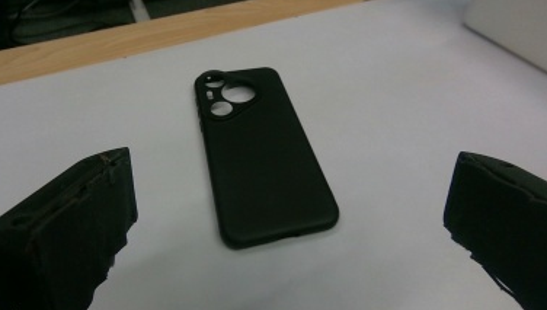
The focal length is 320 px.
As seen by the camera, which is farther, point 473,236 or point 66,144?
point 66,144

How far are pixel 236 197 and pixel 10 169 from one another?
164 millimetres

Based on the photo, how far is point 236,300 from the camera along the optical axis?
0.176m

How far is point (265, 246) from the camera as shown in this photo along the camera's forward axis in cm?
19.7

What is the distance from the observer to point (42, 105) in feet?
0.838

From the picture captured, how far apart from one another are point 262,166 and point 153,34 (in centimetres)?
25.0

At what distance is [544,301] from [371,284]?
128 mm

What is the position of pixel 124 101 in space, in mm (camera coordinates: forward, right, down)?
(266, -129, -46)

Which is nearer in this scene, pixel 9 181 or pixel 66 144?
pixel 9 181

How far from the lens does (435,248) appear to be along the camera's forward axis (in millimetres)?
205

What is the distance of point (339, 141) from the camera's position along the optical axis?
255 mm

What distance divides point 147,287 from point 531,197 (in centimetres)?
17.8

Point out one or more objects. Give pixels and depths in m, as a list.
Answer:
- black phone case (265, 162): 0.225 m

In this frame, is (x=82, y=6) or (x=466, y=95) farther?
(x=82, y=6)

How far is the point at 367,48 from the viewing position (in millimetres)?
342

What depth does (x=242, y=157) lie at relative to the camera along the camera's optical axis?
0.225m

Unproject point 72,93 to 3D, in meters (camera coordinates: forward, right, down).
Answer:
(0.267, -0.176, -0.053)

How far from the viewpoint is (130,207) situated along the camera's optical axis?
0.274 ft
